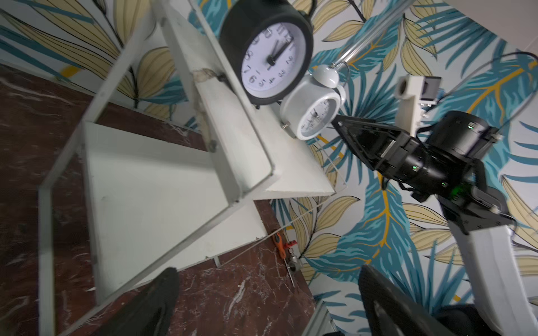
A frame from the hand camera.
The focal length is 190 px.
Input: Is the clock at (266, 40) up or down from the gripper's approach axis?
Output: Shift up.
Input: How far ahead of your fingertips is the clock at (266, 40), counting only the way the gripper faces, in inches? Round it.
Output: Looks like 5 in.
